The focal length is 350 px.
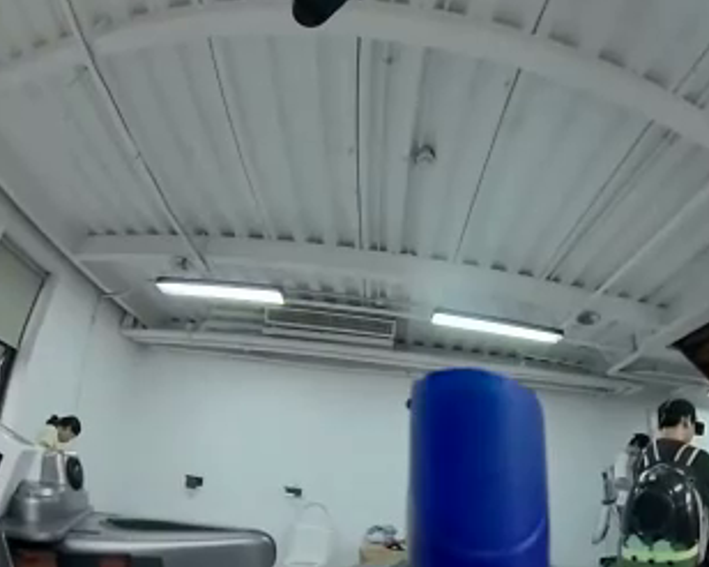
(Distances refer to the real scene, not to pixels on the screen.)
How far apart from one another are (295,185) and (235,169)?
0.383 meters

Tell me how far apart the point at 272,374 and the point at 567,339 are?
10.267 ft

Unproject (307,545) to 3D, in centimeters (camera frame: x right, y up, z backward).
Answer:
(-58.1, -221.7, -262.1)

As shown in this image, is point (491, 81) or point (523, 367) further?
point (523, 367)

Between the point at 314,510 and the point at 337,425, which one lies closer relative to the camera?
the point at 314,510

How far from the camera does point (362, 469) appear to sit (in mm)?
3273

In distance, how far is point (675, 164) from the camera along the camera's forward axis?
1409 mm

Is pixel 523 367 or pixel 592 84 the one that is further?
pixel 523 367

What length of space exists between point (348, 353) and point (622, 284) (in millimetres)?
2594

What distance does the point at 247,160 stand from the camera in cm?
224.8

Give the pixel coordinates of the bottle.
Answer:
(477, 503)

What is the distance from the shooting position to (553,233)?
2.123 metres

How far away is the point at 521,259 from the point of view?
241.9cm

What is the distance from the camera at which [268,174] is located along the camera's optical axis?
7.609 ft

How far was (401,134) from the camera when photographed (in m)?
1.885

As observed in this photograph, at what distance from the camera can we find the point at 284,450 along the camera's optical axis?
344.4 cm

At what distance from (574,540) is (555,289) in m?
2.854

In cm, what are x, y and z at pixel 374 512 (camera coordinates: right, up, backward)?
(6.3, -223.6, -302.6)
